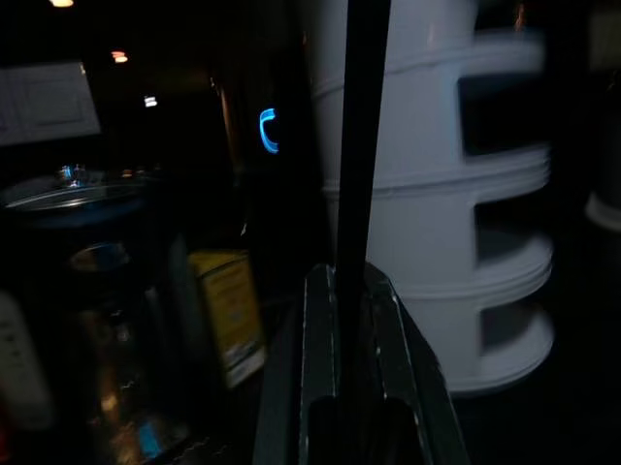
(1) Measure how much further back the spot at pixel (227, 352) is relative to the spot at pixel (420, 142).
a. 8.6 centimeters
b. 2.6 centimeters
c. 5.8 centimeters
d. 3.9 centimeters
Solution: a
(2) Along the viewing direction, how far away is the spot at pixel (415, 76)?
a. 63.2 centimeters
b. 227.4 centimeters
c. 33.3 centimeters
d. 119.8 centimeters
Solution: c
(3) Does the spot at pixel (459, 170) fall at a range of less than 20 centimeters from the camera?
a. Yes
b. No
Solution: b
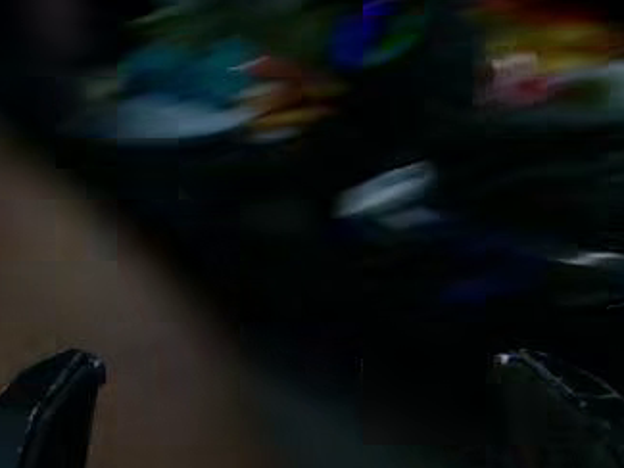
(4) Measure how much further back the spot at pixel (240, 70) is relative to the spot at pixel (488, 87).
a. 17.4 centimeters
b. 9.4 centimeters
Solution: a
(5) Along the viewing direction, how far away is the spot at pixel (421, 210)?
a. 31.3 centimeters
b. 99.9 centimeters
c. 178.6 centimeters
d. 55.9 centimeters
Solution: d
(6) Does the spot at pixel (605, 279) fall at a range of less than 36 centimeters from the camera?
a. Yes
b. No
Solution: b
